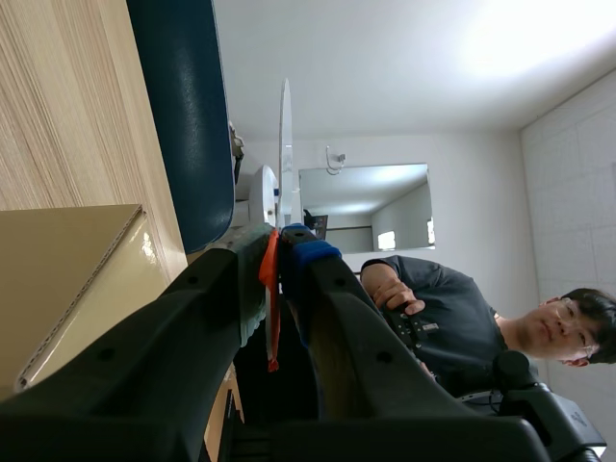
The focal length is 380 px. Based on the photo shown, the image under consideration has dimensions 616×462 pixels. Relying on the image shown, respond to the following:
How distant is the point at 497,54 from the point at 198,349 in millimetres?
2018

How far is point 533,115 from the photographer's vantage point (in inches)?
93.85

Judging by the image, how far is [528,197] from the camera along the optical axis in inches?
100.69

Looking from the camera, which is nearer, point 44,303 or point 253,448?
point 44,303

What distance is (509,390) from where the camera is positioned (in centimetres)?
85.5

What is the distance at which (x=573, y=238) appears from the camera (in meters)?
2.183

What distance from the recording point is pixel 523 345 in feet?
3.218

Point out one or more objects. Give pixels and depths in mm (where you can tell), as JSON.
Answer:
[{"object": "disc", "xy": [285, 145]}, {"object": "person", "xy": [451, 308], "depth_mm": 1030}]

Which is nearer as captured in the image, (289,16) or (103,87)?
(103,87)

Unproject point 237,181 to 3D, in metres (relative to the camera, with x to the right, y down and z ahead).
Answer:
(-0.519, -0.321, 2.562)

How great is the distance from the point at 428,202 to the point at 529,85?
913mm

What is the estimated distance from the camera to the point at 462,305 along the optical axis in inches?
41.17

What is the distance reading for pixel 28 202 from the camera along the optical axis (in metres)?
0.239

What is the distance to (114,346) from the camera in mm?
65

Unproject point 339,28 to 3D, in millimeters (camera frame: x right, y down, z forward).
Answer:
(102, -804, 1502)

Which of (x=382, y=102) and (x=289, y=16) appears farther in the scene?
(x=382, y=102)

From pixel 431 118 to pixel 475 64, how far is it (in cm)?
61.6

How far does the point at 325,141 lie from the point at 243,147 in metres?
0.581
